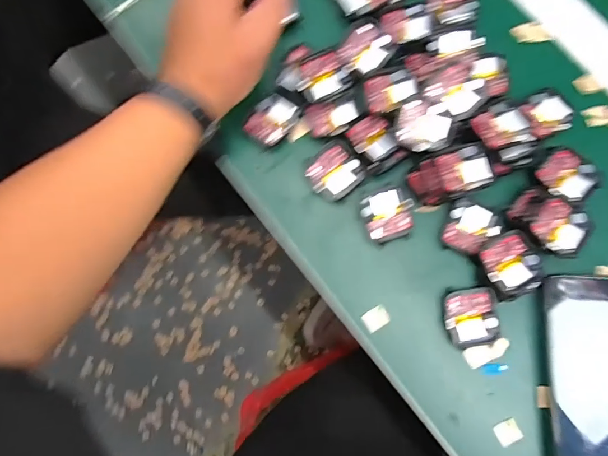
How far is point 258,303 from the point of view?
1034 millimetres

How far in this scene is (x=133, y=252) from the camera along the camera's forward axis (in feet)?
3.433

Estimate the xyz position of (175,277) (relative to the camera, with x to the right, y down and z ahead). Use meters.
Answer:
(-0.327, 0.125, 1.071)

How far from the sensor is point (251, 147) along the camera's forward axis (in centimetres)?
35.3

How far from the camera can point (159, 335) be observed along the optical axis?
103.6 centimetres

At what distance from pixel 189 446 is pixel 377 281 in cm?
87.9

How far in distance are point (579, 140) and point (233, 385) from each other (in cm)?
90.2

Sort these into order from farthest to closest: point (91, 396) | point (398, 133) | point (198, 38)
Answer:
point (91, 396) → point (398, 133) → point (198, 38)

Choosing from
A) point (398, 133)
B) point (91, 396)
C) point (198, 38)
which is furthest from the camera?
point (91, 396)

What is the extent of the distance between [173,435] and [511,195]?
0.970 m

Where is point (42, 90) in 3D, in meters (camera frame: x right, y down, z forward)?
(-0.355, -0.187, 0.578)

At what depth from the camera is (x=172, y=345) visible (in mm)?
1036

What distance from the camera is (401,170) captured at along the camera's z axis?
1.118 ft

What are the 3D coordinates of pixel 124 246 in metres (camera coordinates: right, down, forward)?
(-0.129, 0.014, 0.304)

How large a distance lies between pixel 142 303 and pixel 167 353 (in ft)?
0.451

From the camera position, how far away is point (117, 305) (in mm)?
1031

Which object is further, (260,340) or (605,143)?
(260,340)

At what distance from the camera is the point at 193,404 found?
3.324 ft

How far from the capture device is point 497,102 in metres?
0.330

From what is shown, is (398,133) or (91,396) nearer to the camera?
(398,133)

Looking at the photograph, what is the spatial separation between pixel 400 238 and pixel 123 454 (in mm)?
954

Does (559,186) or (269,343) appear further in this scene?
(269,343)

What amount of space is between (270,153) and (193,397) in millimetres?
845
